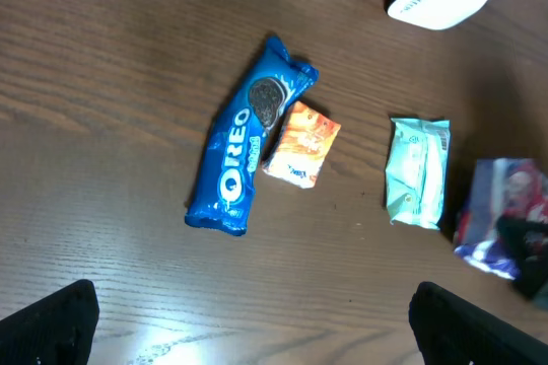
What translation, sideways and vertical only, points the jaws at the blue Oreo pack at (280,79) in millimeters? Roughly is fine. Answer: right 26 millimeters and up 25 millimeters
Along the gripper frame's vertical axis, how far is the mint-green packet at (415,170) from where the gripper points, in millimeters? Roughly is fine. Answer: down 74 millimeters
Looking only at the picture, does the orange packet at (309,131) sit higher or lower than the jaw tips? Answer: higher
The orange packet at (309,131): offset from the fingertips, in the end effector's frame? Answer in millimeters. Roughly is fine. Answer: right 54 millimeters, down 21 millimeters and forward 233 millimeters
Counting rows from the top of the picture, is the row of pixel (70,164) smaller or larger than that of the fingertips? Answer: smaller
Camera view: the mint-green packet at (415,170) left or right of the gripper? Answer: right
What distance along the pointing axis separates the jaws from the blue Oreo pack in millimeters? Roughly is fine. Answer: 243 millimeters
